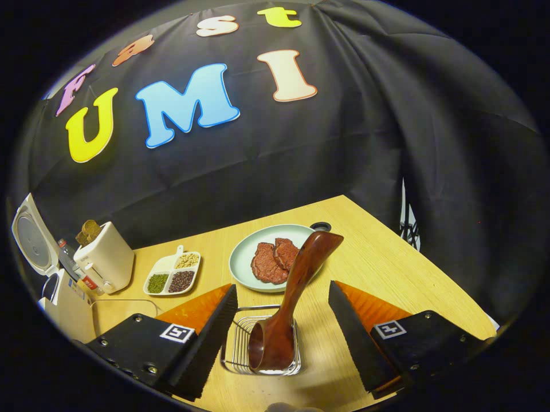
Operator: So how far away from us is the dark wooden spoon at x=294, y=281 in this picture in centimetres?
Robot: 12.7
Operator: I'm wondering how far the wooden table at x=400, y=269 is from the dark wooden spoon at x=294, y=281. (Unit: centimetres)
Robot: 24.5
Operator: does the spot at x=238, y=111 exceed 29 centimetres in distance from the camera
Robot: yes
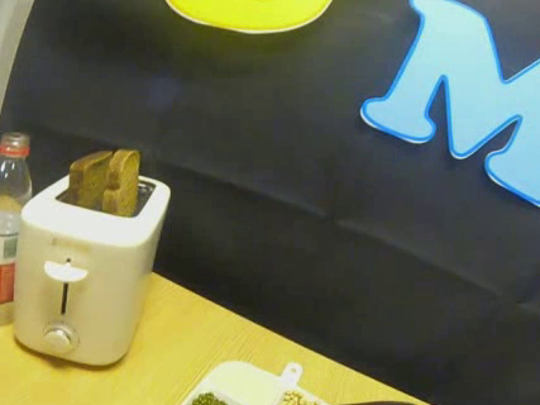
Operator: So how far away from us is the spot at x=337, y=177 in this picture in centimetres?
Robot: 60.6
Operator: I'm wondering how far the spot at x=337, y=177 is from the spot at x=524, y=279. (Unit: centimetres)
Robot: 34.9
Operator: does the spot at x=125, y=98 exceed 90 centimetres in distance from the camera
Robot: no
